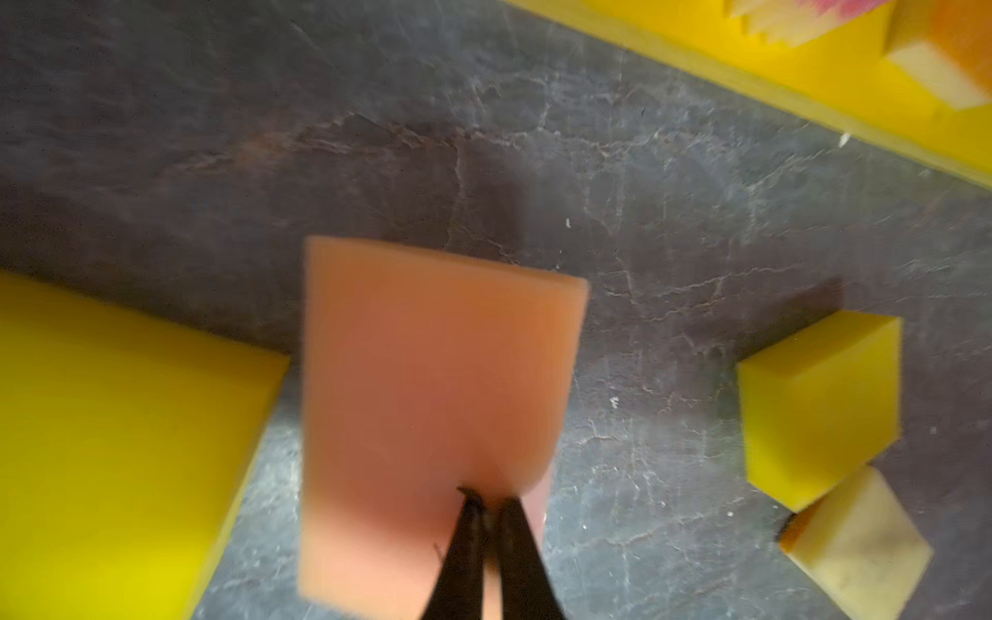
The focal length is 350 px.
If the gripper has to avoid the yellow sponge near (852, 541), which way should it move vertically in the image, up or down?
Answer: Up.
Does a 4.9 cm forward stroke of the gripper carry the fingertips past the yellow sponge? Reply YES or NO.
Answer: NO.
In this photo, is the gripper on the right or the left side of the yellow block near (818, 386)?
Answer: Left.
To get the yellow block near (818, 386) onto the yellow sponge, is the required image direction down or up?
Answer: Down.
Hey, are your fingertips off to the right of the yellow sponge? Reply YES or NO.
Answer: NO.
